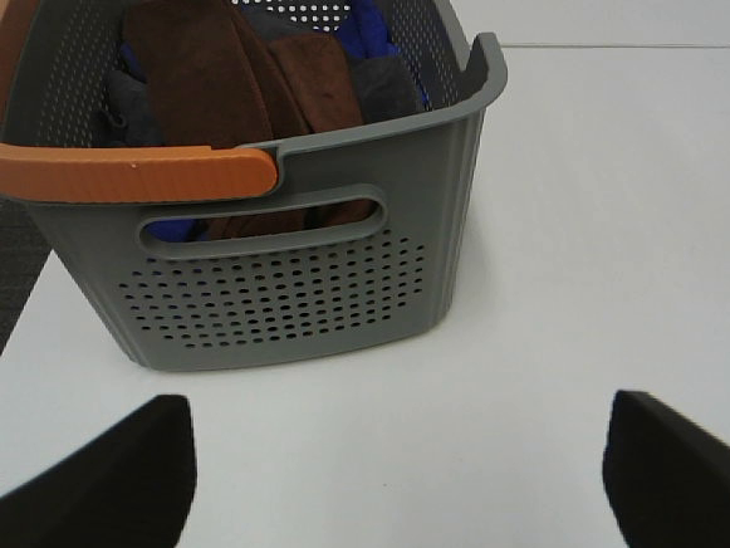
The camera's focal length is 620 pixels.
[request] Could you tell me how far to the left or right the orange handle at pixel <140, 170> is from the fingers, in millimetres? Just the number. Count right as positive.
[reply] -107
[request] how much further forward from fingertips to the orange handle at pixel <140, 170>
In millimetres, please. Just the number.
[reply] 160
